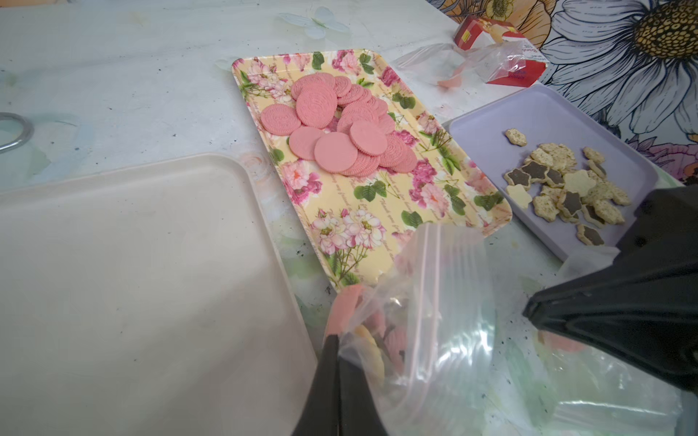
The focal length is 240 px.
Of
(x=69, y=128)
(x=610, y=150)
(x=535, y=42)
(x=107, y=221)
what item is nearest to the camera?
(x=107, y=221)

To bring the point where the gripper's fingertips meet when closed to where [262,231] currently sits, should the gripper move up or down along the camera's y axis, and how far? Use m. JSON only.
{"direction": "up", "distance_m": 0.034}

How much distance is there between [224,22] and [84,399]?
1.364 feet

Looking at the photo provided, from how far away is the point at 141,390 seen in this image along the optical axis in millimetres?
140

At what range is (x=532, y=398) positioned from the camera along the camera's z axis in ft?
0.600

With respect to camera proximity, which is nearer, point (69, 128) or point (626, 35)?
point (69, 128)

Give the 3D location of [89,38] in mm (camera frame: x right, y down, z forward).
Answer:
(-287, -185, 279)

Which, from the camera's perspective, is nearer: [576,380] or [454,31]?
[576,380]

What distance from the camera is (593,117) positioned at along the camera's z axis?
0.515m

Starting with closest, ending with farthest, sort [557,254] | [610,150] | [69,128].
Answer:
[69,128], [557,254], [610,150]

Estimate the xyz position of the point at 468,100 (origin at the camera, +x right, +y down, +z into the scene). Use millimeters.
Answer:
(200, -163, 387)

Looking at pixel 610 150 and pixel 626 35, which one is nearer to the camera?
pixel 610 150

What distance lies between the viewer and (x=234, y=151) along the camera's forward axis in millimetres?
242

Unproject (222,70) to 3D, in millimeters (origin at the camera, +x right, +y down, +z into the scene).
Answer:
(-145, -160, 299)

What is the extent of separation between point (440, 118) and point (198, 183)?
1.026 feet

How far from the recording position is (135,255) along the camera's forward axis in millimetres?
175

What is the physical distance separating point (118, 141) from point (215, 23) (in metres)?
0.230

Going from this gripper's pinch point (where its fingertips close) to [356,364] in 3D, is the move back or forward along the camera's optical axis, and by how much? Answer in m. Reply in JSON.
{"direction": "back", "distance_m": 0.019}

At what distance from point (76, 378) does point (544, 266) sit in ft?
1.225

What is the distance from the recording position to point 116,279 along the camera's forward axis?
164 mm

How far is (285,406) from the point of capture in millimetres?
150

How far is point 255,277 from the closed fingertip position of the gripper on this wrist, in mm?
110

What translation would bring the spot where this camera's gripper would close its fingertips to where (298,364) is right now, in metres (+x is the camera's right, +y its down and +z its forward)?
(-0.028, 0.045, 0.067)

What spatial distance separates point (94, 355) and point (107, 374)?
0.014 metres

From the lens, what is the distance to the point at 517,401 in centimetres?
18.0

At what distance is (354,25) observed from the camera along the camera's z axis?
17.10 inches

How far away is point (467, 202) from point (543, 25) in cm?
52.5
